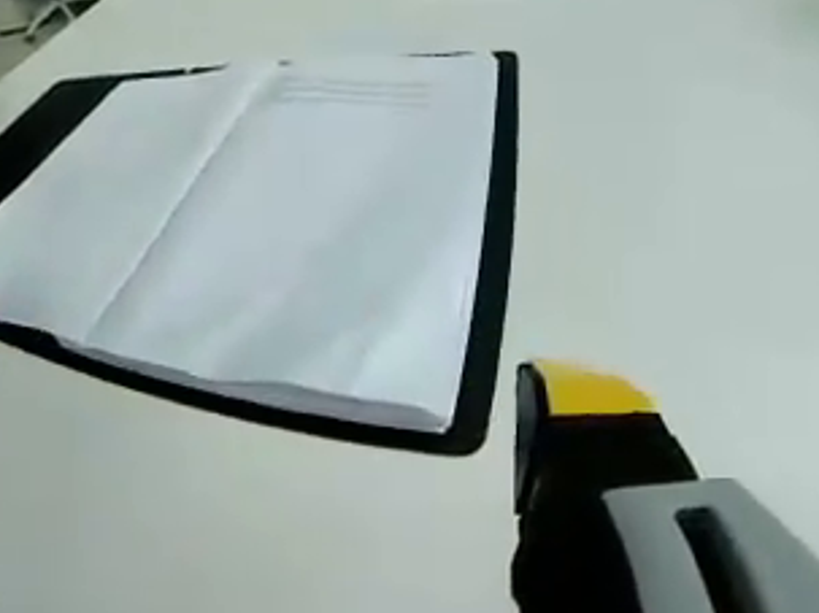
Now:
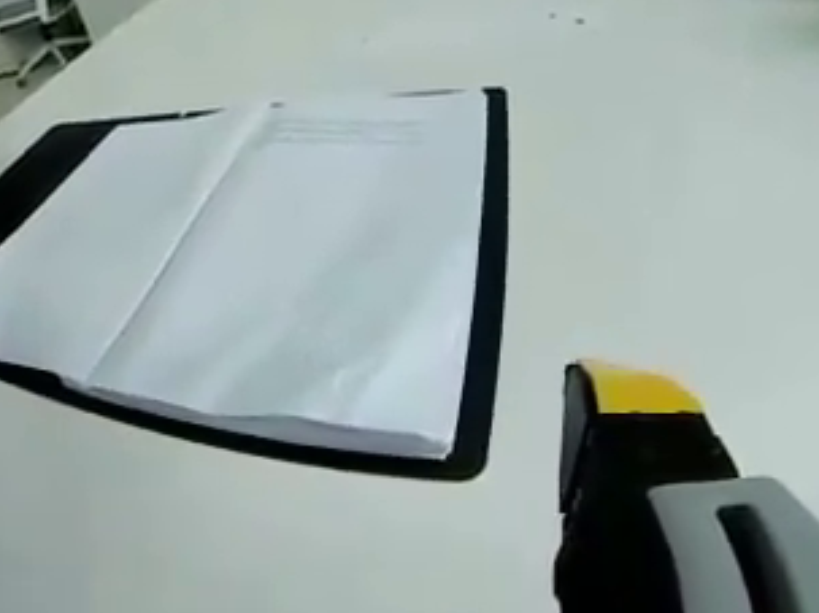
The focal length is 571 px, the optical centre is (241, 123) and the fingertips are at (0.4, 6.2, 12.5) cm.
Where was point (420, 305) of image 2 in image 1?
[423, 275]
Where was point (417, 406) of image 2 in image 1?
[418, 378]
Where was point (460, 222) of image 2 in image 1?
[466, 190]
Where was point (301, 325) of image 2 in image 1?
[302, 291]
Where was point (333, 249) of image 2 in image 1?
[337, 213]
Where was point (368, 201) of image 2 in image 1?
[374, 164]
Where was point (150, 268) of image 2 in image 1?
[150, 228]
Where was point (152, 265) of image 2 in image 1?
[153, 225]
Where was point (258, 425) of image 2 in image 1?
[256, 391]
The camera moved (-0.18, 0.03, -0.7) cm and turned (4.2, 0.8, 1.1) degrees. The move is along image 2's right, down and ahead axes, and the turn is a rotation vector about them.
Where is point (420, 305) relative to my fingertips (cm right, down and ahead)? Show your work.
Match in image 1: (423, 275)
Lens distortion: too large to triangulate
Depth ~ 25.9 cm
Right of the camera ~ 8.7 cm
Down from the camera ~ 8.9 cm
Offset = (right, down, depth) - fingertips = (8.7, 8.9, 25.9) - (0.4, 6.2, 12.5) = (8.3, 2.7, 13.4) cm
If I closed now, would that point be between the fingertips? no
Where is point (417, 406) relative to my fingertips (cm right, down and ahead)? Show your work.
Match in image 1: (418, 378)
Lens distortion: too large to triangulate
Depth ~ 20.9 cm
Right of the camera ~ 7.3 cm
Down from the camera ~ 11.8 cm
Offset = (right, down, depth) - fingertips = (7.3, 11.8, 20.9) - (0.4, 6.2, 12.5) = (6.9, 5.6, 8.4) cm
If I closed now, would that point be between the fingertips? no
